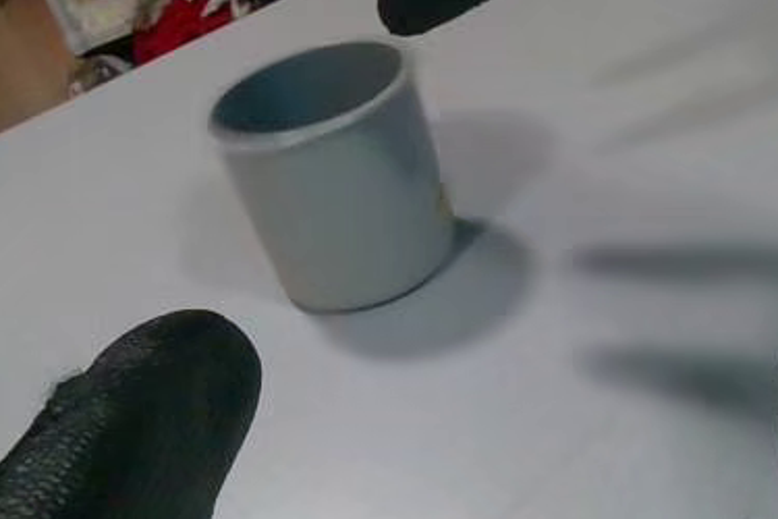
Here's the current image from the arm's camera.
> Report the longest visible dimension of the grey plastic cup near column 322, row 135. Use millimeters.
106 millimeters
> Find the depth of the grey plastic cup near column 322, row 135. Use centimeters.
27.7 centimeters
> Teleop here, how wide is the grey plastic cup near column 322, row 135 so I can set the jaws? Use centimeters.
7.1 centimeters
